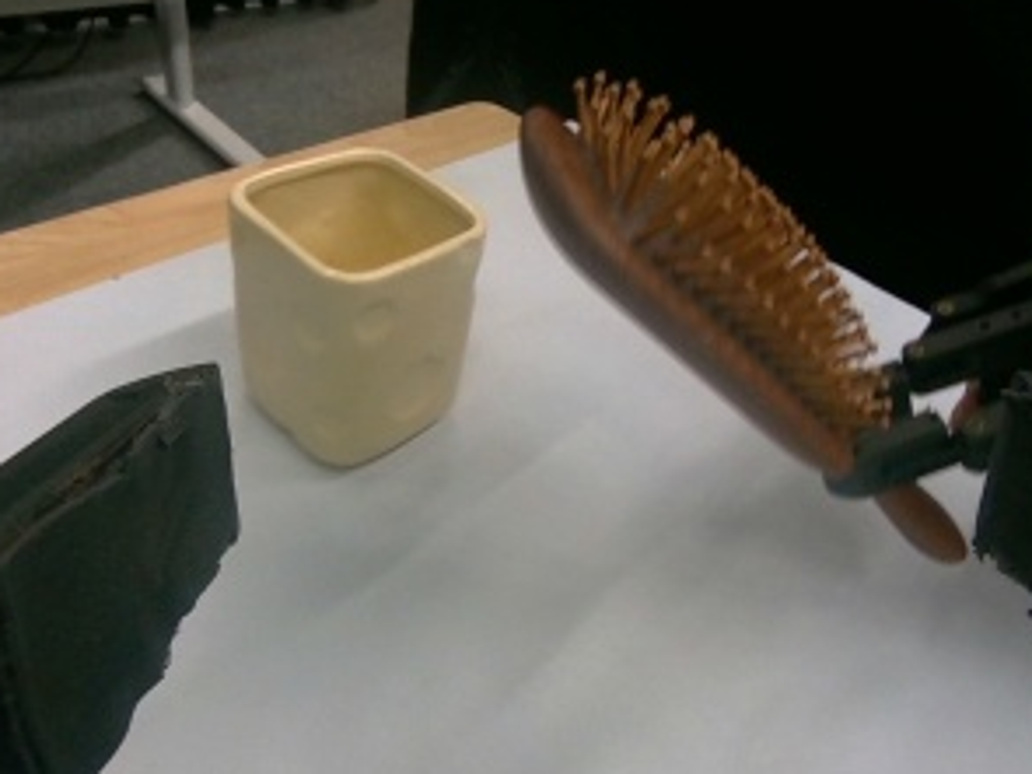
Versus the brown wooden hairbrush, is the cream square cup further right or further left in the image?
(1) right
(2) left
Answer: 2
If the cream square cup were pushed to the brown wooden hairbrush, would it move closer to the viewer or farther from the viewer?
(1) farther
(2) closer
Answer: 2
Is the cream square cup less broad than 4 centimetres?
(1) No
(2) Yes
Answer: 1
